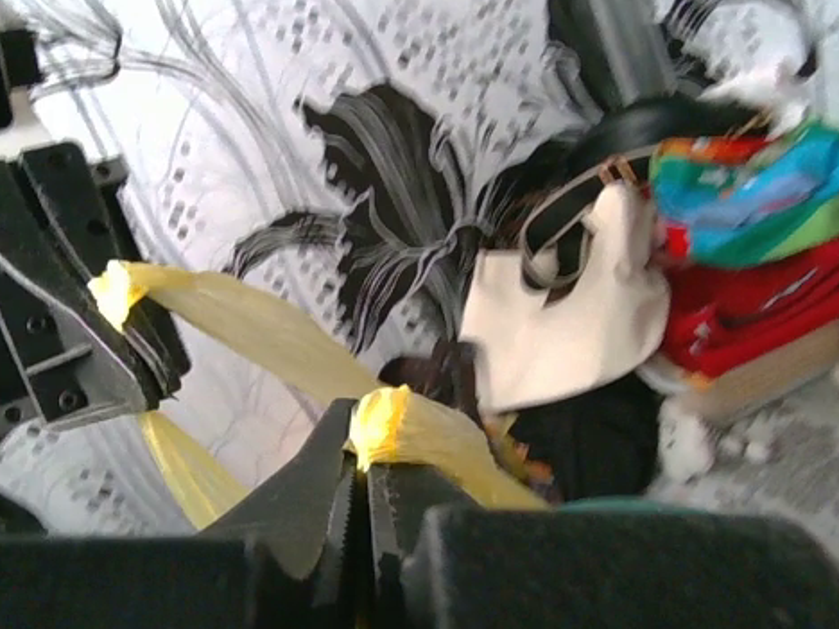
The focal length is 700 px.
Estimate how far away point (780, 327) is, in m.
0.622
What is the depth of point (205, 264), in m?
0.814
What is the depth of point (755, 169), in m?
0.729
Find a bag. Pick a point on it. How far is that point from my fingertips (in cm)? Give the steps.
Where the fingertips would meet: at (359, 409), depth ≈ 14.9 cm
Bag: at (558, 339), depth ≈ 77.9 cm
Forward = object depth − fingertip depth = 77.9 − 14.9 = 63.0 cm
Right of the fingertips ≈ 22.2 cm
Down from the fingertips ≈ 0.0 cm
Straight-line distance = √(forward² + right² + down²) = √(63.0² + 22.2² + 0.0²) = 66.8 cm
